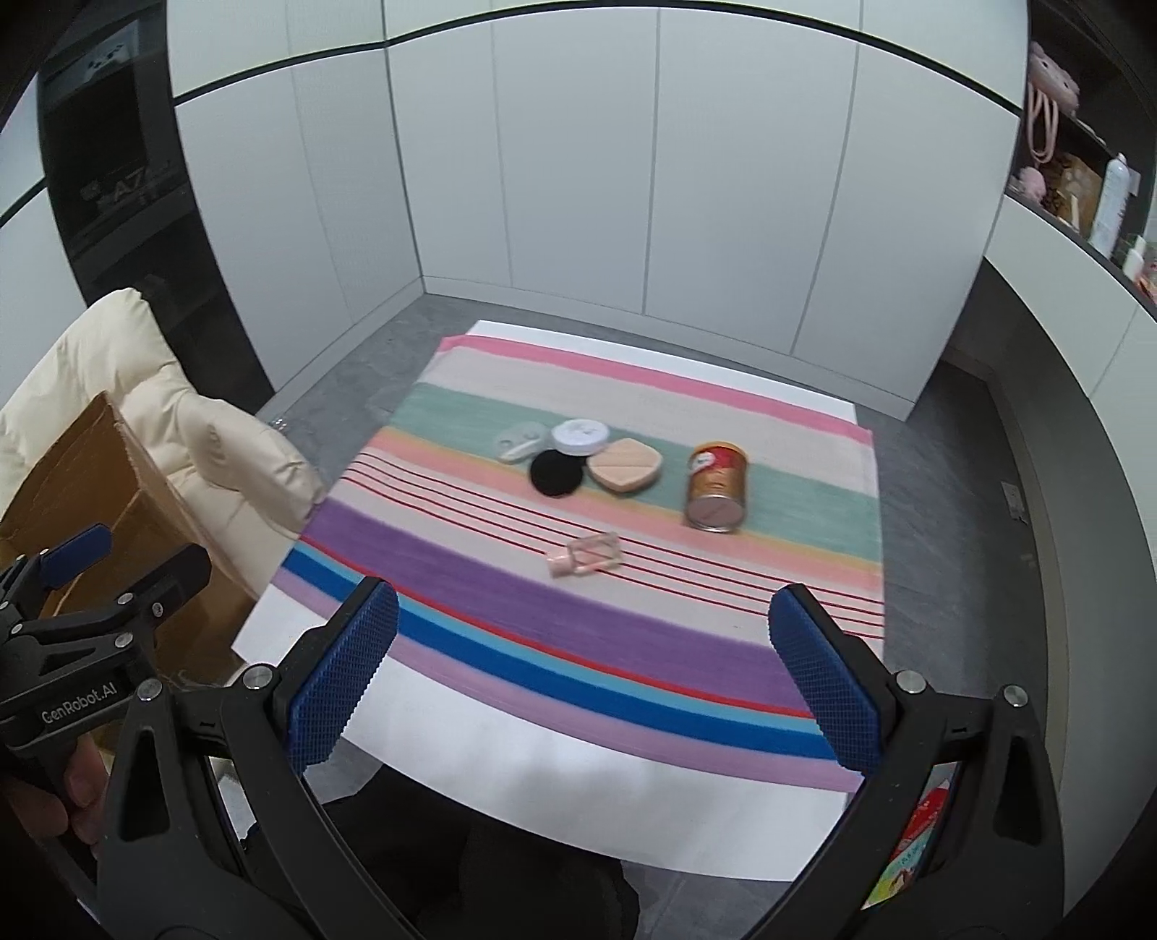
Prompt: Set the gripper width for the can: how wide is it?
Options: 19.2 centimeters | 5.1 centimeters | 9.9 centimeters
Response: 5.1 centimeters

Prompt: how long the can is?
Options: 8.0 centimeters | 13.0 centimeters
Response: 8.0 centimeters

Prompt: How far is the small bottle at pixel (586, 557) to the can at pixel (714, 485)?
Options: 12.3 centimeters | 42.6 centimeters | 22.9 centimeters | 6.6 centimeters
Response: 12.3 centimeters

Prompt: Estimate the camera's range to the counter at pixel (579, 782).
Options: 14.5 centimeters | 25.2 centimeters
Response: 25.2 centimeters

